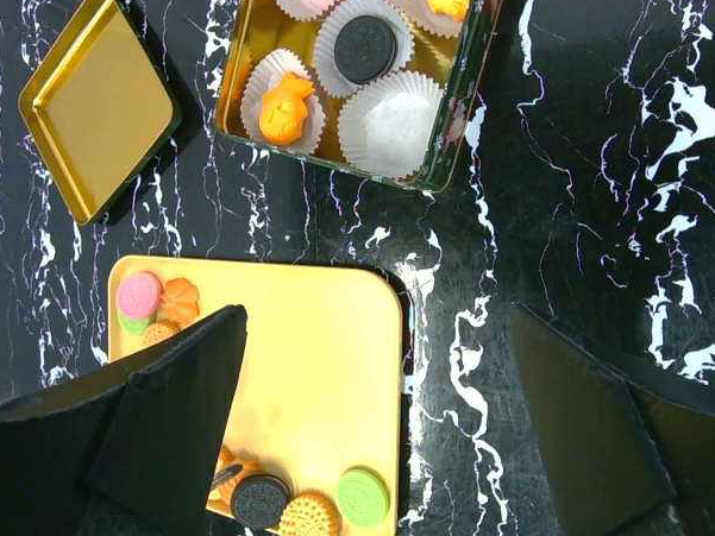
[INFO] gripper lateral delta to the orange cookie at column 180, row 297: 18 cm to the left.
[INFO] the pink cookie at column 137, row 297 left/right from fingers: 22 cm to the left.
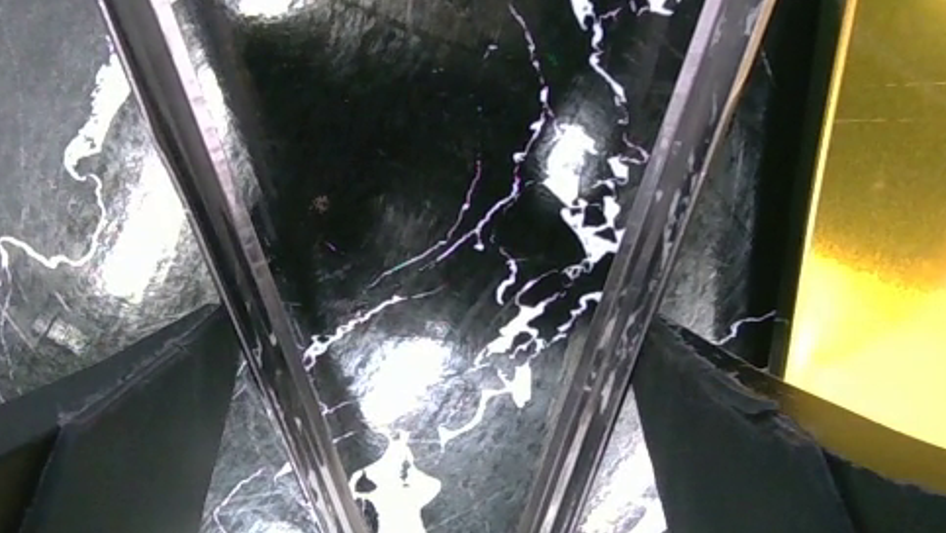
[INFO] gripper lateral delta to the yellow tray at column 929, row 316: 10 cm to the right.
